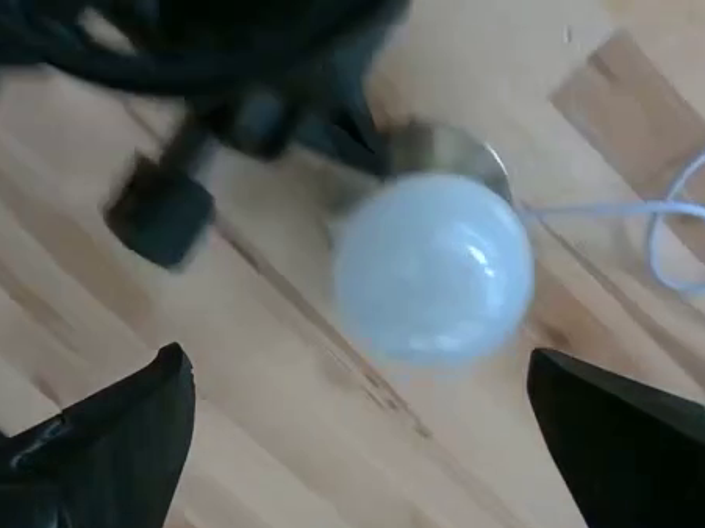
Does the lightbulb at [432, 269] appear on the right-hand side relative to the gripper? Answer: Yes.
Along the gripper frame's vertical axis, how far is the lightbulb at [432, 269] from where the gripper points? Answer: Up by 0.8 cm.
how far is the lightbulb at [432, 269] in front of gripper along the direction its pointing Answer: 4.5 cm.
